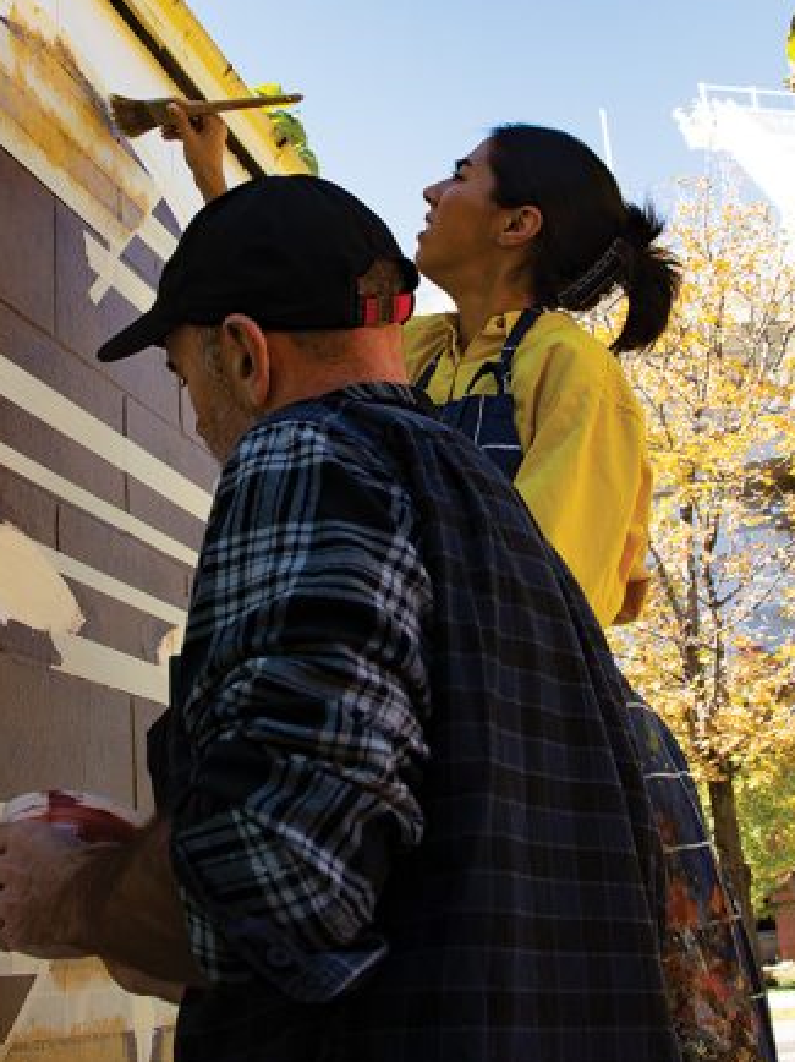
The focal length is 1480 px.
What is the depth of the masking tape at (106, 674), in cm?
280.4
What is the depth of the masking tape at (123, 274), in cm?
309.8
